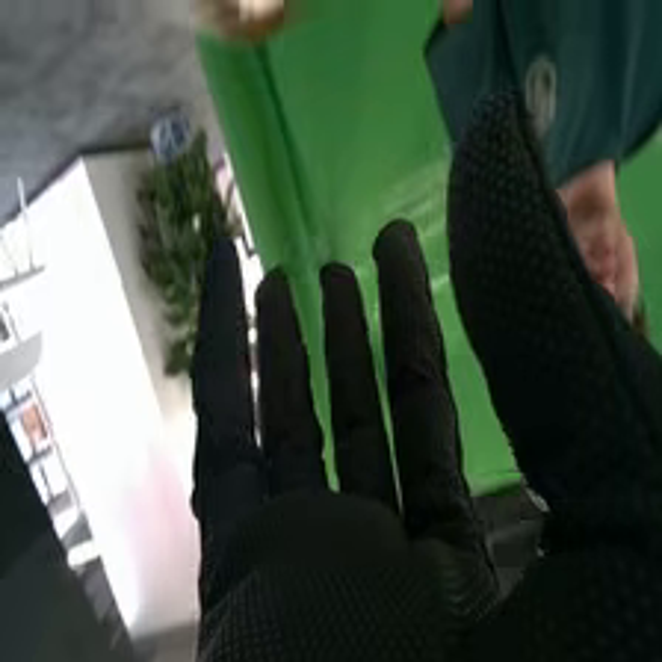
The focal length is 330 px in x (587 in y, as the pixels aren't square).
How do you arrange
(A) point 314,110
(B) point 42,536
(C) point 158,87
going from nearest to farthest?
1. (B) point 42,536
2. (A) point 314,110
3. (C) point 158,87

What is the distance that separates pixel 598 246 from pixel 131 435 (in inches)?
105.31

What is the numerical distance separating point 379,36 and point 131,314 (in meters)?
1.97

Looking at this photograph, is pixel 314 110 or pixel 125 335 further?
pixel 125 335

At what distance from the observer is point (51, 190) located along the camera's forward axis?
2174mm

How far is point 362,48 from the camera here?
1164mm

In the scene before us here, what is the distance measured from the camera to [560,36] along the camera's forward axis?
612mm

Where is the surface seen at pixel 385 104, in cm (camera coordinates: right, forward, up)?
(18.3, 118.1, 44.7)

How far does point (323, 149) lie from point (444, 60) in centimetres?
61.2

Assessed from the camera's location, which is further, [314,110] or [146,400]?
[146,400]

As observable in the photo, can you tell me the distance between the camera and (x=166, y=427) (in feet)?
7.71

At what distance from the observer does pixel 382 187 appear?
1229mm

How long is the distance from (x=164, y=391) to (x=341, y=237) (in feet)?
5.65

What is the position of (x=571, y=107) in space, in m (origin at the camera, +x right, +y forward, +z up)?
(0.465, 0.646, 0.243)

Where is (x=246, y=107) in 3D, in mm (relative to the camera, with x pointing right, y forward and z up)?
(-326, 1245, 465)

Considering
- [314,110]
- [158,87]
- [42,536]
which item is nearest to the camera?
[42,536]

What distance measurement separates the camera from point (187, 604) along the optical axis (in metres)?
2.54

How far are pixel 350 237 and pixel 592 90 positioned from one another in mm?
780

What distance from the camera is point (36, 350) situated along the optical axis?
2343 mm

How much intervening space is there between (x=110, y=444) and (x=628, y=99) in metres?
2.91

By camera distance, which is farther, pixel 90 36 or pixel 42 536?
pixel 90 36

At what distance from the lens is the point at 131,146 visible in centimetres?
257.1

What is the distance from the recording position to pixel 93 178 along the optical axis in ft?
7.22
